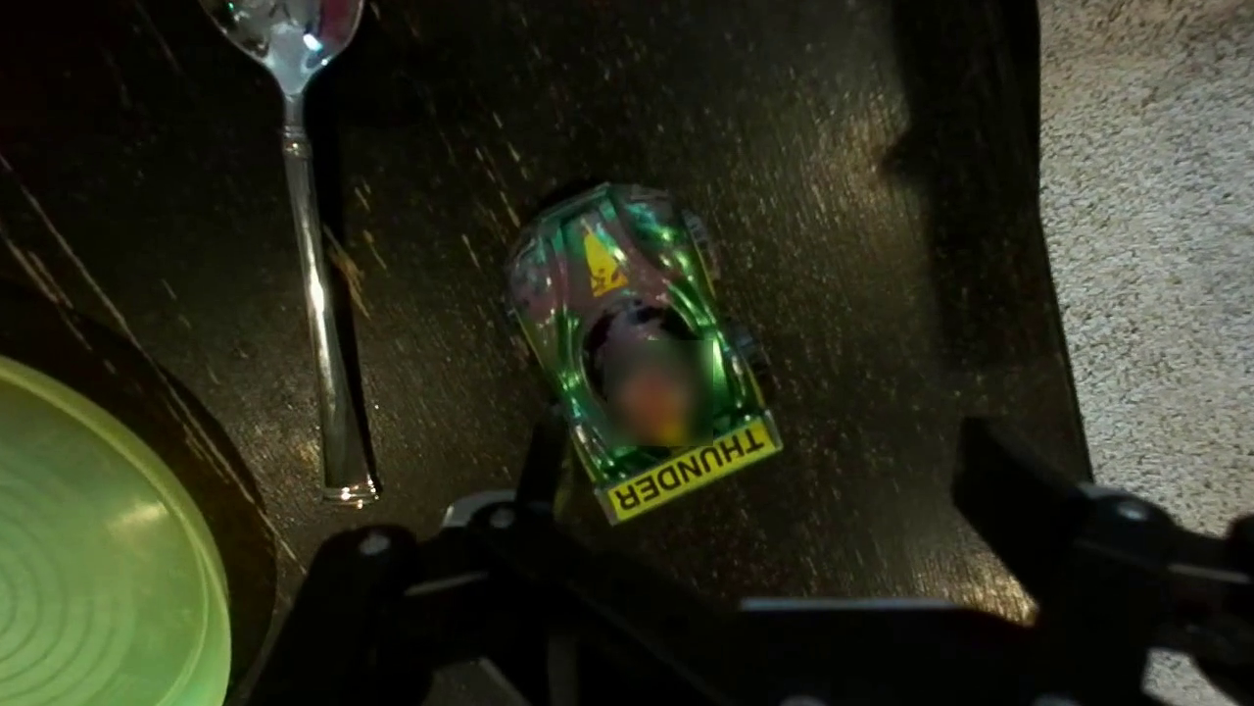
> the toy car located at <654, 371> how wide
1.9in
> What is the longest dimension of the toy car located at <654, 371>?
3.3in
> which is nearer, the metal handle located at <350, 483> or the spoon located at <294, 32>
The spoon
